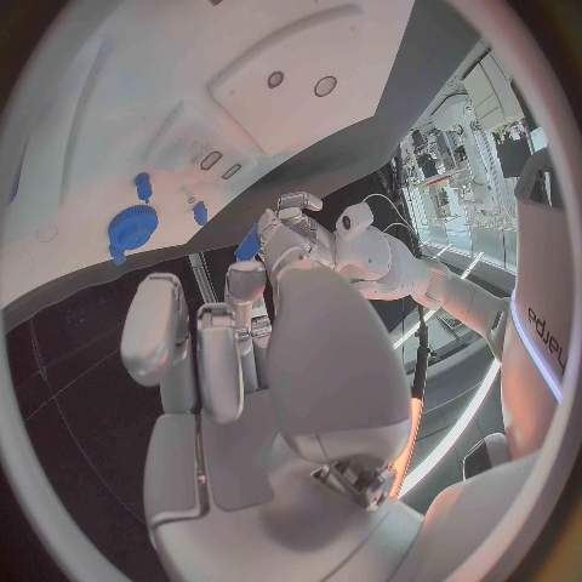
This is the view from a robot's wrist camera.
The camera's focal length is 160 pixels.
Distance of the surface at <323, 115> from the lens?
141 mm.

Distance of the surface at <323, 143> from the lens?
213 mm.

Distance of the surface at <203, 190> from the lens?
182 mm.

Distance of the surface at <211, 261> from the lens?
1004 mm.

